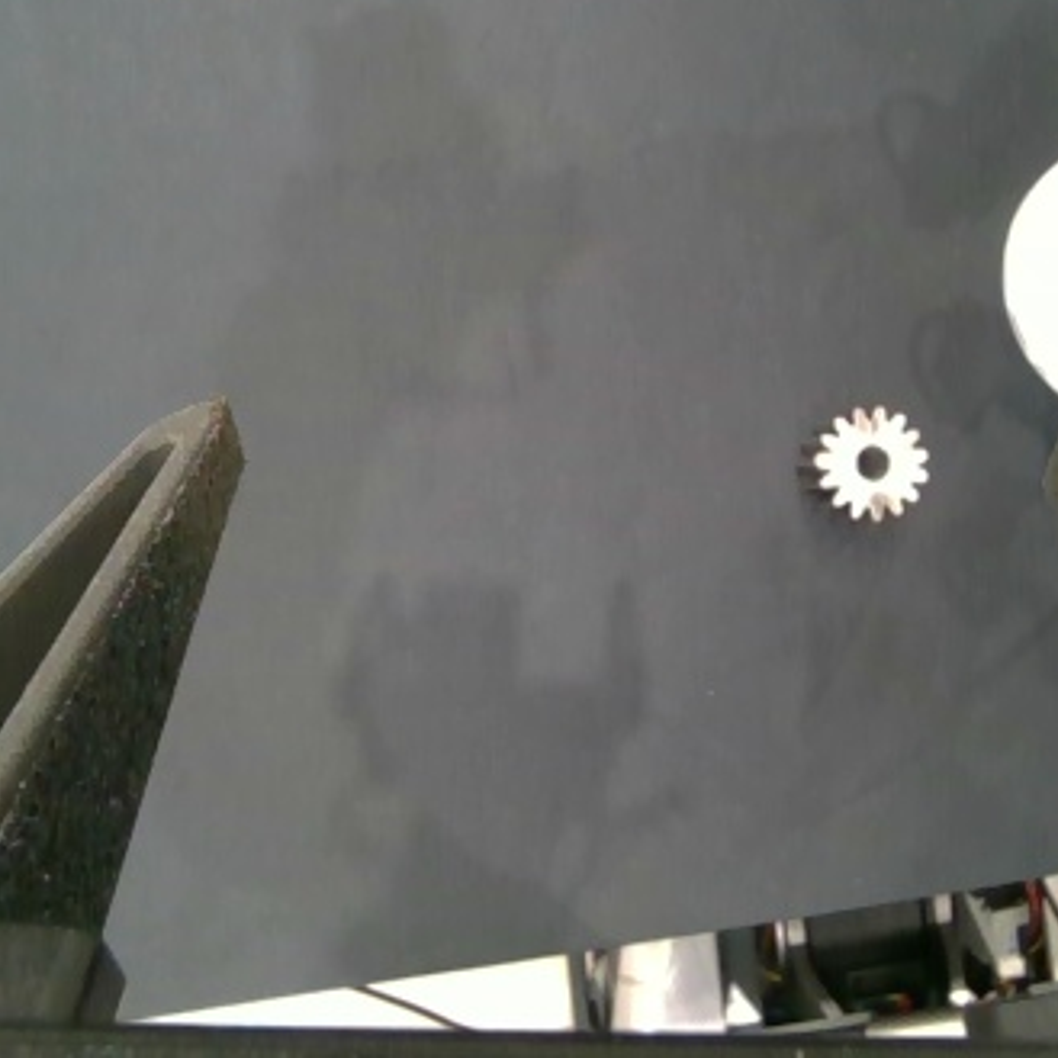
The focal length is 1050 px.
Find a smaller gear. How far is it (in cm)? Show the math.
Position in the image: (869, 461)
Edge pixels: (833, 428), (908, 503)
Span in the image = √((908 - 833)² + (503 - 428)²) = 106 px
True span ≈ 4.6 cm
Distance from the camera = focal length × true span / span in the image = 1050 × 4.6 / 106 = 45.6 cm
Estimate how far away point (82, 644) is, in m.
0.085
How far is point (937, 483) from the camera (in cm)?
49.3
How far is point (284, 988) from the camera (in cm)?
45.4
